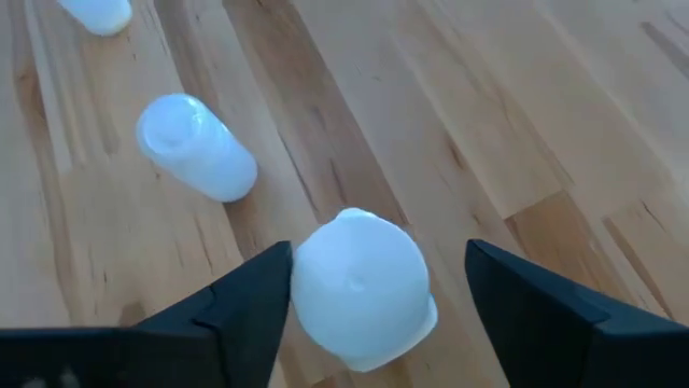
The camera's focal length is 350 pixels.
Question: What's the z-distance of the small bottle at (187, 141) from the camera? Report lengths in m. Roughly is fine. Just the number.
Answer: 0.14

Question: Before approaching the small bottle at (187, 141), how far must I move horizontally and vertically to be lined up? Report lengths in m. Roughly is fine. Just the number. Count right and down as positive.
Answer: [-0.08, -0.03]

Question: Work out where to send the fingers, relative to themselves, to reach the white cap at (364, 305). Report lengths in m. Roughly is fine. Just the number. Positive means right and down and forward.
Answer: [-0.01, 0.00, -0.02]

